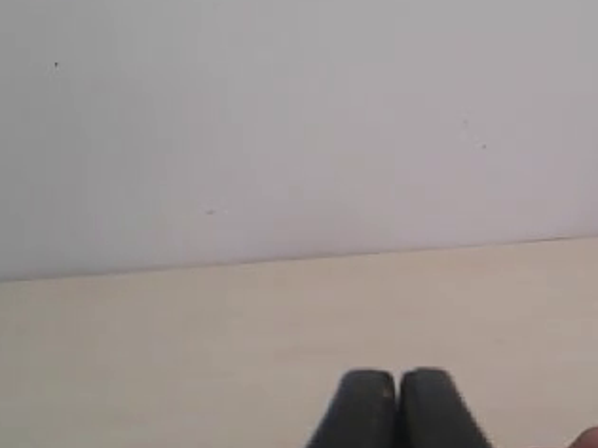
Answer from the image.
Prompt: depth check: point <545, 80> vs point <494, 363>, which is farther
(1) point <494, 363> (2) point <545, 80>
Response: (2)

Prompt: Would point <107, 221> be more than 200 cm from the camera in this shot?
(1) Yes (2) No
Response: (2)

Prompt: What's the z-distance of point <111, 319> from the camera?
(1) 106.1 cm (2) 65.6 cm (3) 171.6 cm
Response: (2)

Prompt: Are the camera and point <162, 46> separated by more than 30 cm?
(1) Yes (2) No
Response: (1)

